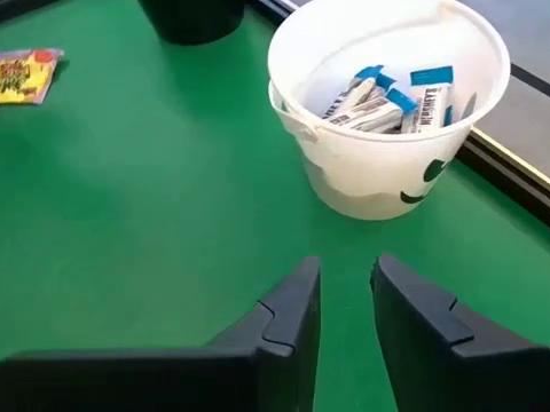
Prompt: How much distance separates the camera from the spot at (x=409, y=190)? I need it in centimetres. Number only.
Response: 24.7

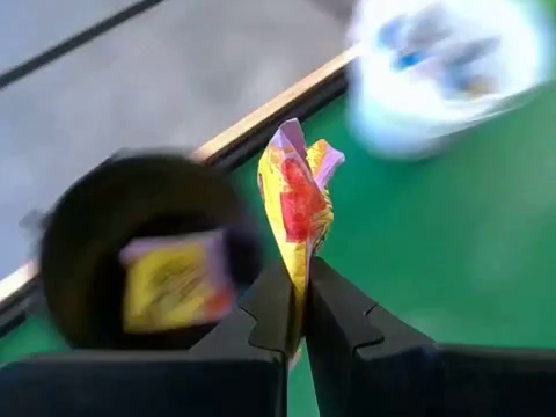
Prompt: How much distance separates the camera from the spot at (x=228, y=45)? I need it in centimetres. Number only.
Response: 160.7

